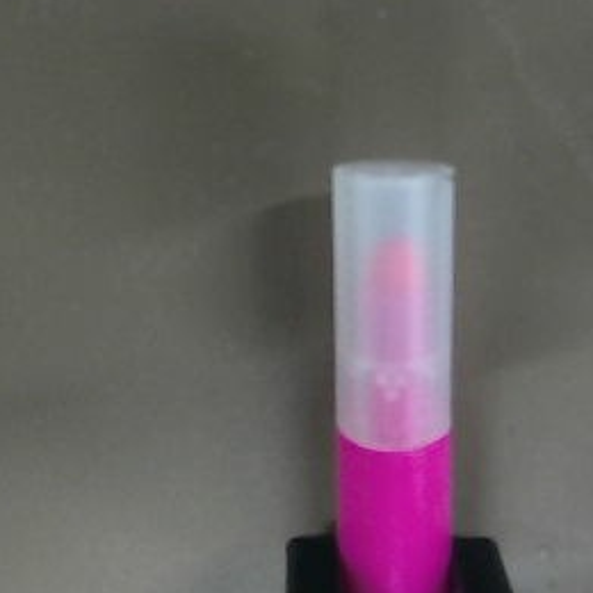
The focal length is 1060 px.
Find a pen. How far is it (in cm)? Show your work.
Position in the image: (391, 206)
Opposite edges: (338, 464), (450, 464)
Apparent size = 450 - 338 = 112 px
True size: about 1.5 cm
Depth = focal length * true size / apparent size = 1060 * 1.5 / 112 = 14.2 cm
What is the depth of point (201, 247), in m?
0.16
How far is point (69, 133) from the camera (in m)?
0.15
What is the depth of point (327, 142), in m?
0.15
